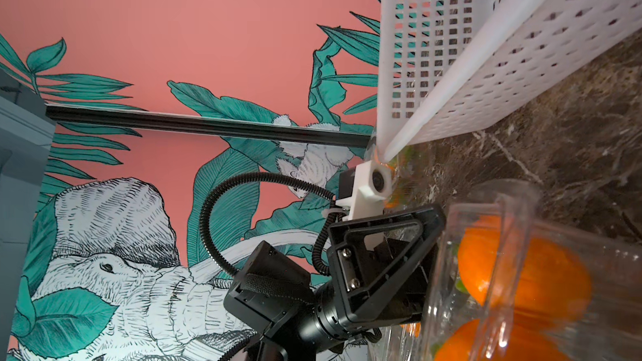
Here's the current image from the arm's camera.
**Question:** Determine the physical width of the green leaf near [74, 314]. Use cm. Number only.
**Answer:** 17.5

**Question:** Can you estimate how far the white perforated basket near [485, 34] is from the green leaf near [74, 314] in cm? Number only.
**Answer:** 103.0

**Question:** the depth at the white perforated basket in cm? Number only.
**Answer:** 10.9

